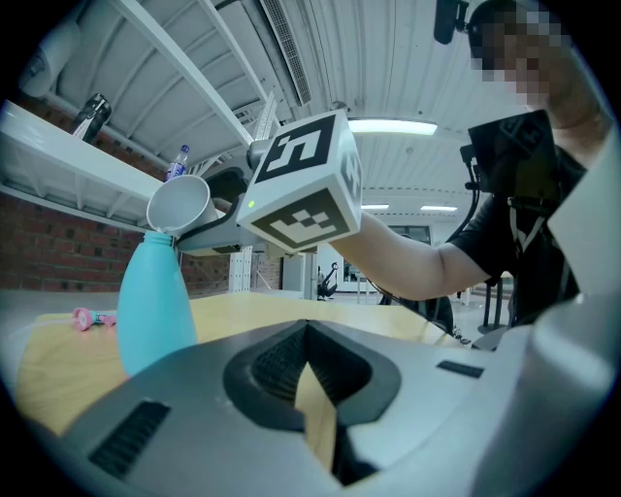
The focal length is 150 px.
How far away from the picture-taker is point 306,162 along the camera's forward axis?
75 millimetres

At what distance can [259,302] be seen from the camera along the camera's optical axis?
43.8 centimetres

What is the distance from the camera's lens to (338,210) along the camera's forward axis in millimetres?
89

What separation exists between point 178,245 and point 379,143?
114.90 inches

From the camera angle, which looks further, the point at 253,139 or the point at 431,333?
the point at 253,139

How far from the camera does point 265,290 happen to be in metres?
1.420

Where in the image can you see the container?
(155, 300)

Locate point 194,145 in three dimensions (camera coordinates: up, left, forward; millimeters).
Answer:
(539, 608, 548)

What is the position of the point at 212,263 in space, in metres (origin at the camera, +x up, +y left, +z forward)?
(-0.132, 0.838, 1.098)

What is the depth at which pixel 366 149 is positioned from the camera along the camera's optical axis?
2.234m

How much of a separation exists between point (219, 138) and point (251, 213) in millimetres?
804

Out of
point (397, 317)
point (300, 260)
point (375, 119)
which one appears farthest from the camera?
point (300, 260)

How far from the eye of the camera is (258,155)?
0.110 metres

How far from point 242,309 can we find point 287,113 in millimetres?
1971

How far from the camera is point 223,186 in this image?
0.558 ft

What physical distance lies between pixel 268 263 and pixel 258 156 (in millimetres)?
2138

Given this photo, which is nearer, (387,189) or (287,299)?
(287,299)

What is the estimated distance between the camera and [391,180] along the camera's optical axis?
304.6cm
